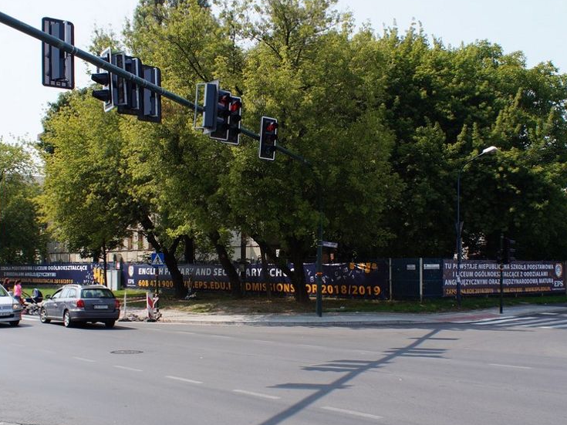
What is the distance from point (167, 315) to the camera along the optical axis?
29.9 metres

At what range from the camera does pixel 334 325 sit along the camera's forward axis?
25.3 meters

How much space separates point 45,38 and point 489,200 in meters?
30.6

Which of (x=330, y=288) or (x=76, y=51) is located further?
(x=330, y=288)

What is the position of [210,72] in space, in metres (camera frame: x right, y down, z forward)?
(-3.26, -6.25, 28.91)

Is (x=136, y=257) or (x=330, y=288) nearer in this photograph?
(x=330, y=288)

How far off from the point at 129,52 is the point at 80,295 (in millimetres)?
18720

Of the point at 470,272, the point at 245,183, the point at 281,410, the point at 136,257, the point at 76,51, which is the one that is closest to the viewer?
the point at 281,410

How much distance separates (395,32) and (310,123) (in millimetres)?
18691

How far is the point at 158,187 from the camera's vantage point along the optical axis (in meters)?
29.2

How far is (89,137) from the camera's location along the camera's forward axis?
36.5 metres

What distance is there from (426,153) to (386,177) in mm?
6606

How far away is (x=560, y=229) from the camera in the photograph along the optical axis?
1541 inches

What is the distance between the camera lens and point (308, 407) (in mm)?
8954

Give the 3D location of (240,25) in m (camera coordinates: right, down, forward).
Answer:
(-2.00, -8.75, 30.31)

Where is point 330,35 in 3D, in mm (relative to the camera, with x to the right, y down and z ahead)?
(2121, -7940, 28865)

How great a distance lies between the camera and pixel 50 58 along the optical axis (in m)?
10.7

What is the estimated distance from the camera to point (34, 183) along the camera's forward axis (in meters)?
62.2

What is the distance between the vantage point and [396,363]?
536 inches

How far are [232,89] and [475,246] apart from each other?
21.1 m

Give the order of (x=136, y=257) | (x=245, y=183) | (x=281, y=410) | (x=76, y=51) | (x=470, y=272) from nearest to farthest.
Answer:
1. (x=281, y=410)
2. (x=76, y=51)
3. (x=245, y=183)
4. (x=470, y=272)
5. (x=136, y=257)

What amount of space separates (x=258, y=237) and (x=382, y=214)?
6.91 m
